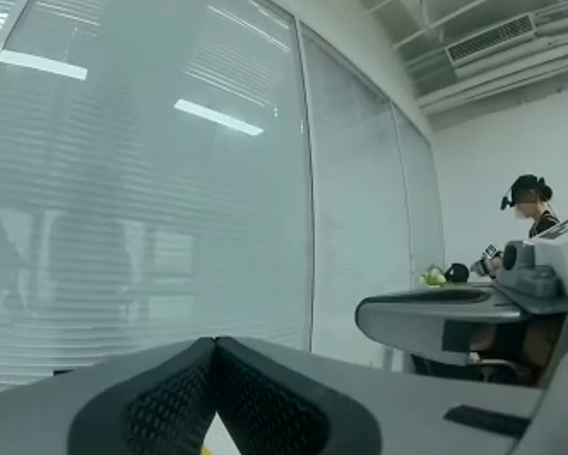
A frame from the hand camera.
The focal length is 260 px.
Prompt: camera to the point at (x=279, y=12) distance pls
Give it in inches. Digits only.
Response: 42.2

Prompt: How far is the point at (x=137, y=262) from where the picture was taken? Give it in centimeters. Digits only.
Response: 53.0

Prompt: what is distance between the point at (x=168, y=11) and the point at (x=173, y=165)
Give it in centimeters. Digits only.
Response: 55.9

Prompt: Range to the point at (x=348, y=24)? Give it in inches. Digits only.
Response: 65.9

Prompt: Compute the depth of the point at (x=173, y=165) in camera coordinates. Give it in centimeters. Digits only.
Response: 61.6

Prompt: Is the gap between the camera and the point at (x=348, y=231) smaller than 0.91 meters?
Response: Nope.

